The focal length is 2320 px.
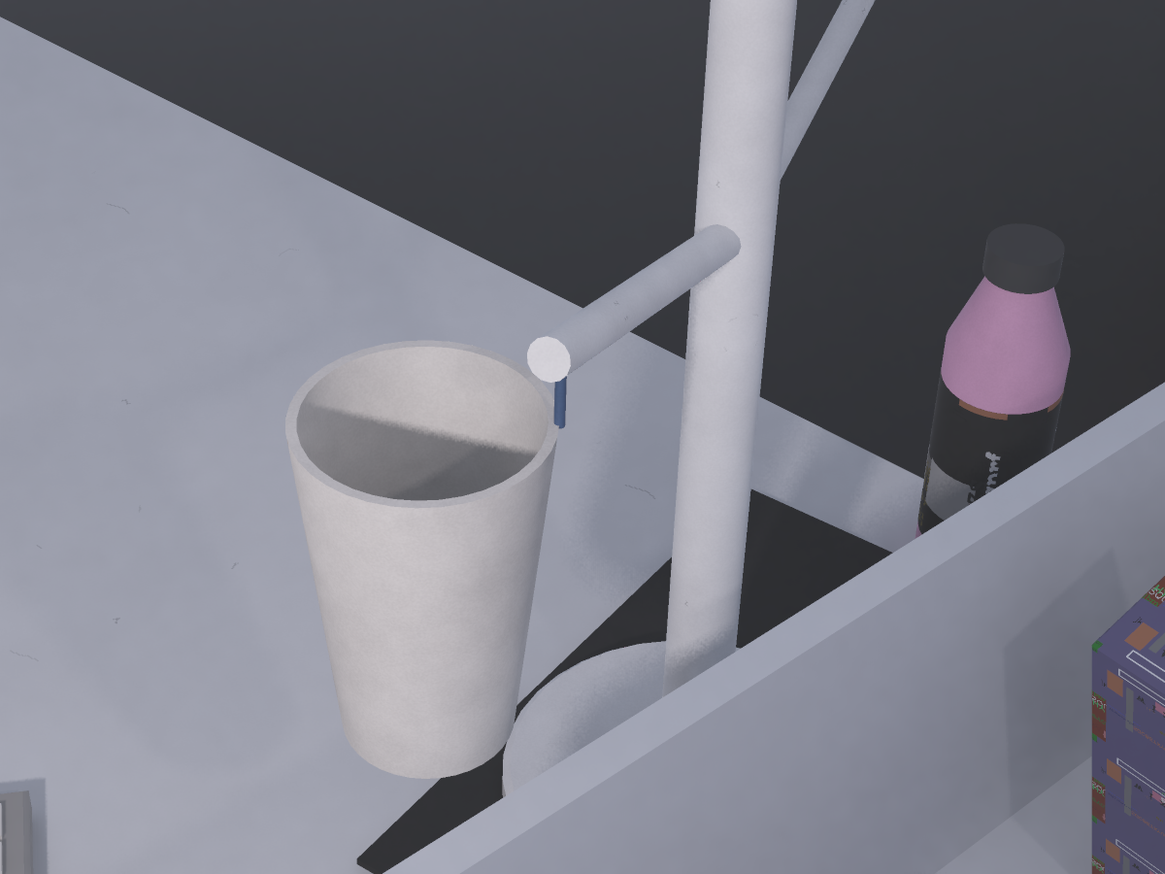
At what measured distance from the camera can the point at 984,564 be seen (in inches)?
29.85

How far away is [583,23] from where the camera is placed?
9.320ft

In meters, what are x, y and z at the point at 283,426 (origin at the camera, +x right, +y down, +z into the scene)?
(-0.136, -0.005, 1.062)

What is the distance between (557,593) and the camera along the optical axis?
0.978 m

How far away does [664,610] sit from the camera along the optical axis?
0.968m

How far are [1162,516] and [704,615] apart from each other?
0.171 metres

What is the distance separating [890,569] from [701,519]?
0.080m

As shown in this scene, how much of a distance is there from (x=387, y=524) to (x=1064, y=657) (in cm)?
33.1

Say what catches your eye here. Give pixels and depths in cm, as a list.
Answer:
- cup (424, 564): 61.3 cm

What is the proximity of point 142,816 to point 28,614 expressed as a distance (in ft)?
0.416

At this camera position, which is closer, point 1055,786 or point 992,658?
point 992,658

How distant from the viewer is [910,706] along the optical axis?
772mm

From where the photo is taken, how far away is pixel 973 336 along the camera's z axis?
91.7 cm

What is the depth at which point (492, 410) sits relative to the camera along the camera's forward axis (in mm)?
658

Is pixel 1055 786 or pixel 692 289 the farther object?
pixel 1055 786

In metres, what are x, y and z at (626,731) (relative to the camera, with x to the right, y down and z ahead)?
(0.013, 0.086, 0.675)

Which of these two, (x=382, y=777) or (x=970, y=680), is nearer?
(x=970, y=680)

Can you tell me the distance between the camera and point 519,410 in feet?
2.133
